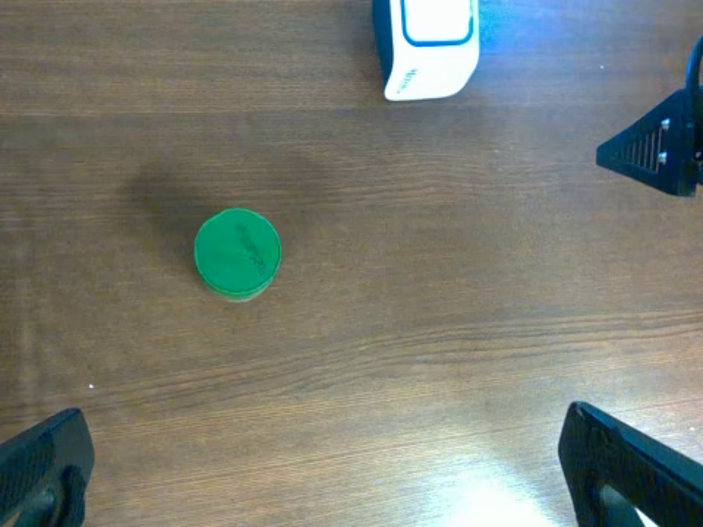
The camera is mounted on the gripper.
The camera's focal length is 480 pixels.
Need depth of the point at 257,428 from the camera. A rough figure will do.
42 centimeters
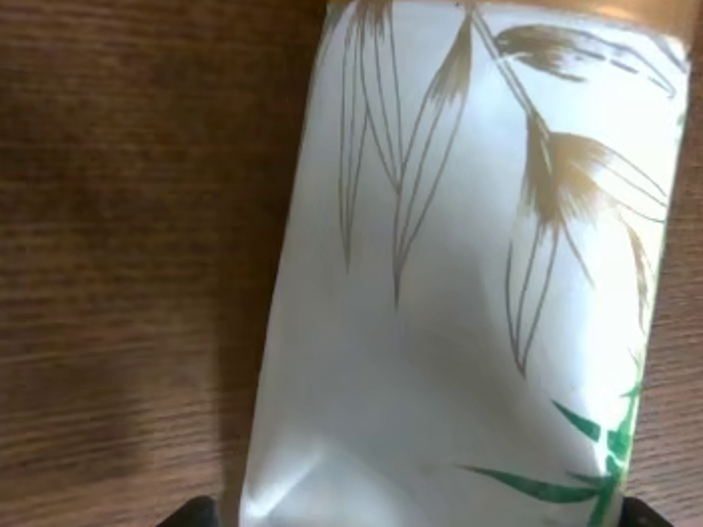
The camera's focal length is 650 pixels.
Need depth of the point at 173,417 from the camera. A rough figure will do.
11 centimeters
